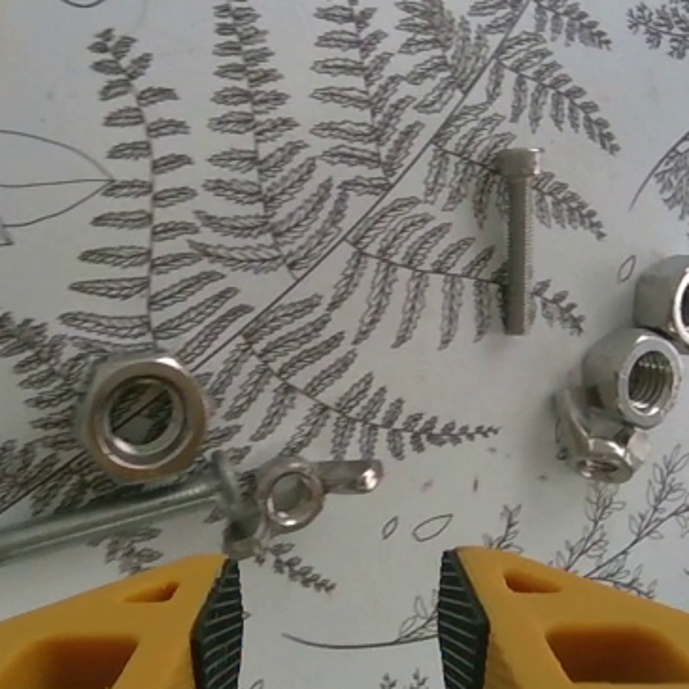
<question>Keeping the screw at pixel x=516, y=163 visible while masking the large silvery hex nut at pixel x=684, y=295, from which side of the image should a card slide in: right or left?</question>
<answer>Right</answer>
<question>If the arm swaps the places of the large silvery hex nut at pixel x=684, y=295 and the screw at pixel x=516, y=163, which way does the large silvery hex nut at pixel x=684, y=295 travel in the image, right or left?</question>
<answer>Left</answer>
